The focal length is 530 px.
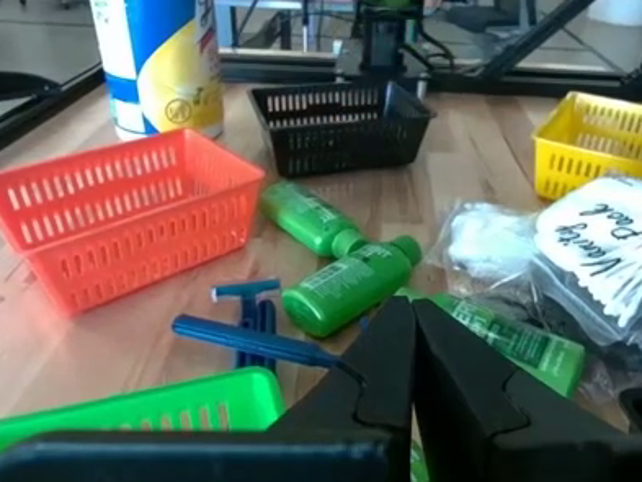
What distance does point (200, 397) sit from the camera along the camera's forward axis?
0.208 metres

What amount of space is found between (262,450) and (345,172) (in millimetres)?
465

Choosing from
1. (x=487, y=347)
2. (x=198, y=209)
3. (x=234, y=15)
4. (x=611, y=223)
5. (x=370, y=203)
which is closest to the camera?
(x=487, y=347)

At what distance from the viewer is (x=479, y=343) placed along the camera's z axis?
0.082 meters

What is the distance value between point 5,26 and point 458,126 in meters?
5.146

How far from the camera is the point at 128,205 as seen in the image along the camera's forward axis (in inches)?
16.46

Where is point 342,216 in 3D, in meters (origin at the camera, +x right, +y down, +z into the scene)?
(0.016, -0.018, 0.383)

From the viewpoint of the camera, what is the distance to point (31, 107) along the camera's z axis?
1.945ft

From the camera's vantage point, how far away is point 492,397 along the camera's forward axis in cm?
6.5

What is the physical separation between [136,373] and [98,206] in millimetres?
164

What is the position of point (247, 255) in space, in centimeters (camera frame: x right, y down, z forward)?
(-5.1, 1.0, 38.1)

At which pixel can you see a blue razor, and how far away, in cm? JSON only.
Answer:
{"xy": [252, 334], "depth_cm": 28.8}

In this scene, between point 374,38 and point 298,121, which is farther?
point 374,38

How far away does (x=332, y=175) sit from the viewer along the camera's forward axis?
487 mm

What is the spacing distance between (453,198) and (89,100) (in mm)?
466

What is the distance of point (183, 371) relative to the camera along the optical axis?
290 mm

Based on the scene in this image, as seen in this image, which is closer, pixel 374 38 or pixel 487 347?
pixel 487 347

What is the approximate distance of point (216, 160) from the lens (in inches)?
15.83
